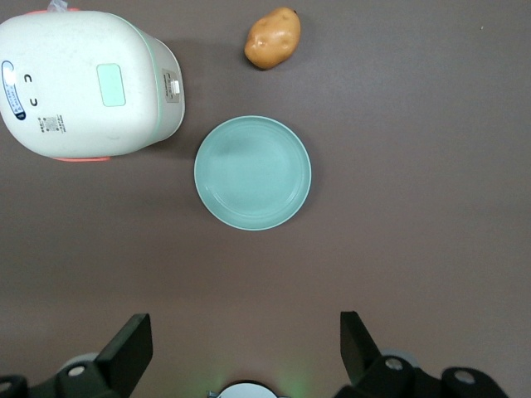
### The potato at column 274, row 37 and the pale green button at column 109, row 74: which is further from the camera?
the potato

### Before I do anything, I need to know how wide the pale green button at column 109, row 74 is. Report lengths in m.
0.026 m

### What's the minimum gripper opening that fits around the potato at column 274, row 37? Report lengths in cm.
8.8 cm

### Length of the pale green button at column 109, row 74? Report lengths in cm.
4.4 cm

